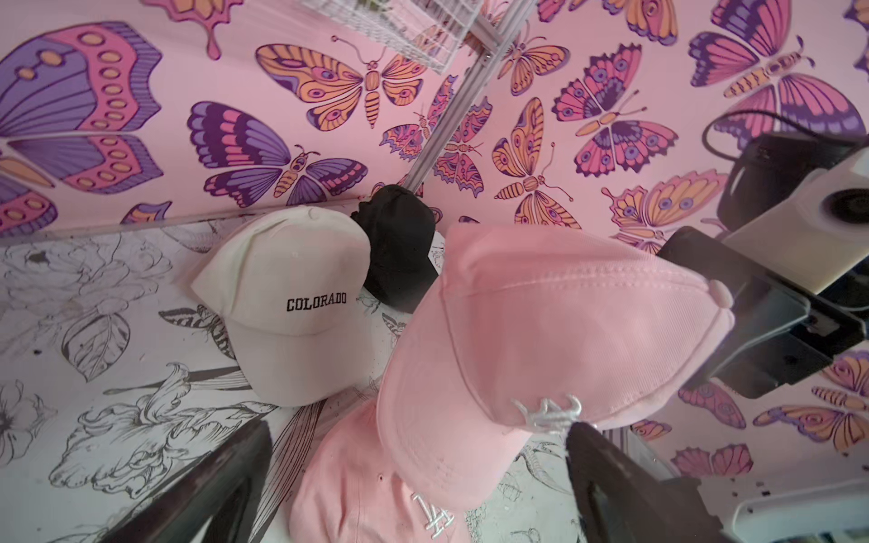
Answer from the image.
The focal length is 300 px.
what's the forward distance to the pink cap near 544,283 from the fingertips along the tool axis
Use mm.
77 millimeters or so.

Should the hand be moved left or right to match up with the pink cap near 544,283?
My answer: right.

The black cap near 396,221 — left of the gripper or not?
Yes.

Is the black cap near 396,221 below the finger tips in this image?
No.

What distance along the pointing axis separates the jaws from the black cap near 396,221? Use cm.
Approx. 41.3 centimeters.

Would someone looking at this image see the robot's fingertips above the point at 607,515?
Yes.

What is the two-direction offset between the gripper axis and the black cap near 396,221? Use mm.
You'd move 38 millimeters left and 77 millimeters down.

